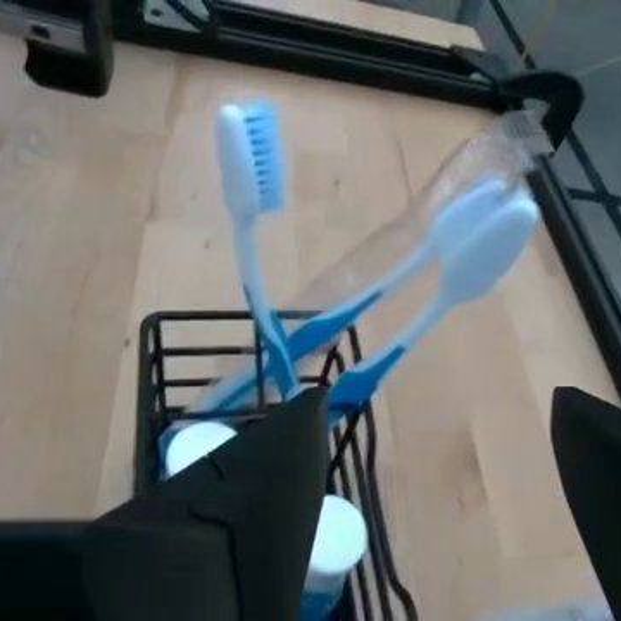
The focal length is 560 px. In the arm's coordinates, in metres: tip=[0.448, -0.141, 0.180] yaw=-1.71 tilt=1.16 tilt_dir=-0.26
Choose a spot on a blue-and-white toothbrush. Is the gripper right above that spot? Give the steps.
Blue-and-white toothbrush: pixel (250, 140)
Spot straight below the gripper: (360, 541)
Error right in the picture ≈ -0.049 m
Error up in the picture ≈ 0.065 m
Picture right, in the arm's axes = (cos(yaw), sin(yaw)) = (cos(-1.71), sin(-1.71)) = (-0.139, -0.990)
Picture up, in the arm's axes = (-sin(yaw), cos(yaw)) = (0.990, -0.139)
Move = error right · picture right + error up · picture up = -0.049 · (-0.139, -0.990) + 0.065 · (0.990, -0.139) = (0.071, 0.039) m
New position = tip + move = (0.448, -0.141) + (0.071, 0.039) = (0.519, -0.102) m
Length of the move = √(0.071² + 0.039²) = 0.081 m
Lined up (within 0.02 m)? 0.081 ≥ 0.02, so no
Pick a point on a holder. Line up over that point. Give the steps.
Holder: pixel (376, 592)
Spot straight below the gripper: (360, 541)
Error right in the picture ≈ 0.030 m
Error up in the picture ≈ 0.019 m, ignoring height (the point only appears below the landing spot because of the viewpoint)
Picture right, in the arm's axes = (cos(yaw), sin(yaw)) = (cos(-1.71), sin(-1.71)) = (-0.139, -0.990)
Picture up, in the arm's axes = (-sin(yaw), cos(yaw)) = (0.990, -0.139)
Move = error right · picture right + error up · picture up = 0.030 · (-0.139, -0.990) + 0.019 · (0.990, -0.139) = (0.015, -0.032) m
New position = tip + move = (0.448, -0.141) + (0.015, -0.032) = (0.463, -0.173) m
Length of the move = √(0.015² + (-0.032)²) = 0.035 m
Lined up before the move (within 0.02 m)? 0.035 ≥ 0.02, so no
